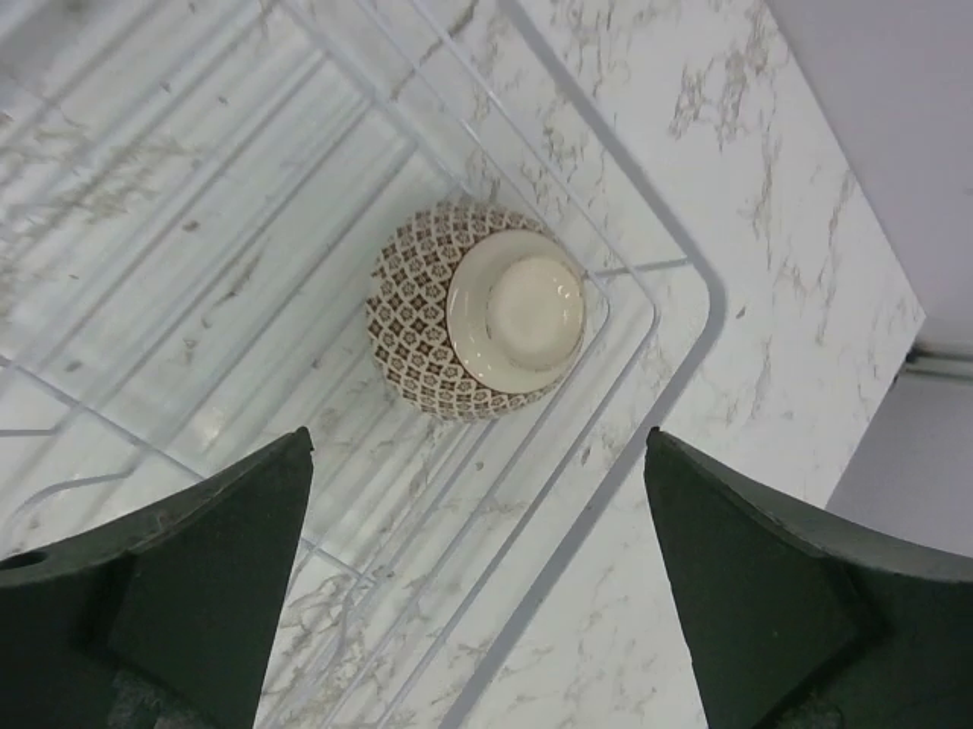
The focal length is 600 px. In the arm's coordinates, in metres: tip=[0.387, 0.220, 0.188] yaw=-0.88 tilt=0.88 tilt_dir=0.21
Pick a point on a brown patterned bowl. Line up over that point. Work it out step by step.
Brown patterned bowl: pixel (417, 327)
Spot straight below the gripper: (308, 374)
Gap right in the picture: about 0.034 m
Gap up in the picture: about 0.025 m
Picture right, in the arm's axes = (cos(yaw), sin(yaw)) = (cos(-0.88), sin(-0.88)) = (0.637, -0.771)
Picture up, in the arm's axes = (-sin(yaw), cos(yaw)) = (0.771, 0.637)
Move = gap right * picture right + gap up * picture up = 0.034 * (0.637, -0.771) + 0.025 * (0.771, 0.637) = (0.041, -0.010) m
New position = tip + move = (0.387, 0.220) + (0.041, -0.010) = (0.428, 0.210) m
Distance to move = sqrt(0.041^2 + (-0.010)^2) = 0.042 m
Lined up already (within 0.02 m)? 0.042 >= 0.02, so no
